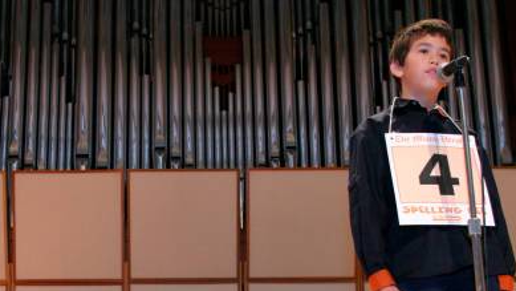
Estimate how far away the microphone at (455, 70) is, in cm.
246.3
